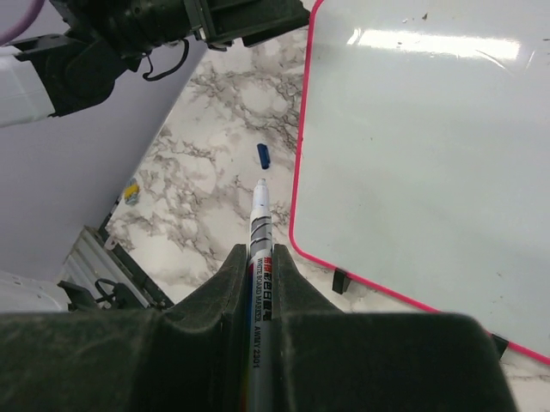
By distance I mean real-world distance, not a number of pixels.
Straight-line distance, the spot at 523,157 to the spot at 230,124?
The distance is about 43.4 cm.

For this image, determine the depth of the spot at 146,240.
59.8 cm from the camera.

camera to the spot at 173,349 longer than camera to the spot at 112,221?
no

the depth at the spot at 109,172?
Its depth is about 69.6 cm.

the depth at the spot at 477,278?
The spot at 477,278 sits about 28.2 cm away.

